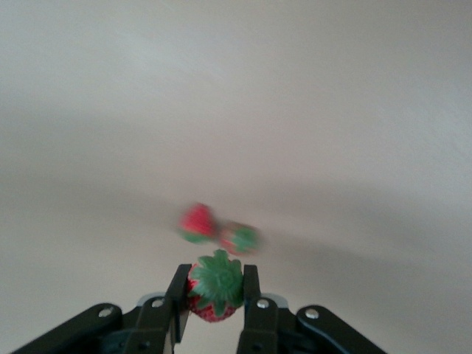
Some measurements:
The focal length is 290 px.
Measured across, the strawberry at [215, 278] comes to 2.7 centimetres.
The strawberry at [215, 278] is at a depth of 13.9 centimetres.
